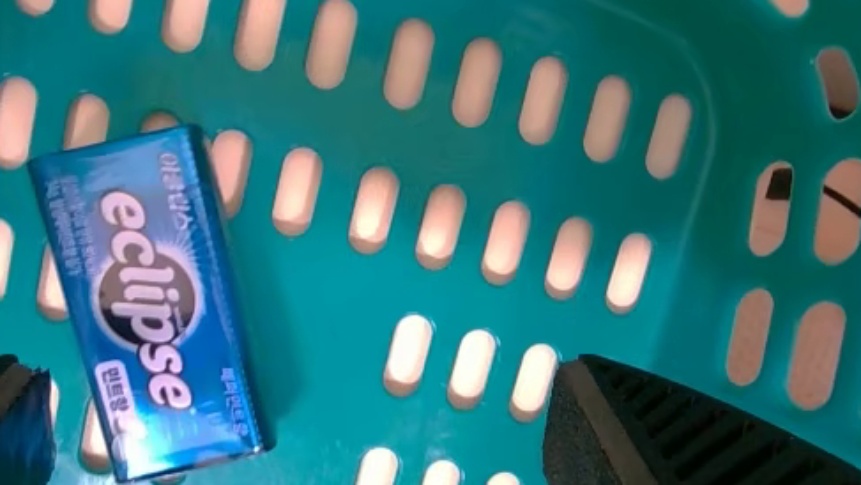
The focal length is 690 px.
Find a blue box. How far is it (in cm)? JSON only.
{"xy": [128, 206], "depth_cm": 16.0}
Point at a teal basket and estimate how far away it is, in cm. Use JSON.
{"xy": [525, 138], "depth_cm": 17.9}
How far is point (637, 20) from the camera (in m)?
0.17
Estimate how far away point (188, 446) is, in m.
0.17
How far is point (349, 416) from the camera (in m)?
0.18
